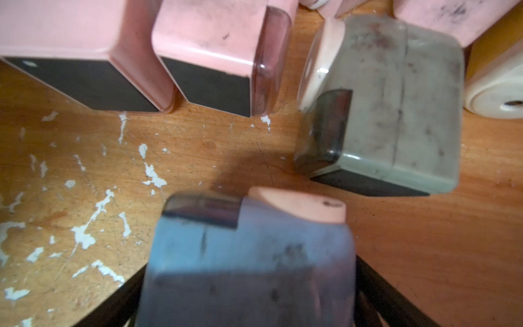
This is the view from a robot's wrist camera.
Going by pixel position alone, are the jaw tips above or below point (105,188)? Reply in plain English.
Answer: In the picture, the jaw tips are below point (105,188).
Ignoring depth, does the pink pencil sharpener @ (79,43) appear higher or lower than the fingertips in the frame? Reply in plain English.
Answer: The pink pencil sharpener @ (79,43) is higher in the frame.
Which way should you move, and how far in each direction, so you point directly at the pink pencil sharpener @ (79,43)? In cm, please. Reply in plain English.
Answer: Jog 7.2 cm to the left and 9.4 cm up.
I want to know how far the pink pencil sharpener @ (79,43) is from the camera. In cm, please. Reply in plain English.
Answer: Somewhere near 7.4 cm.
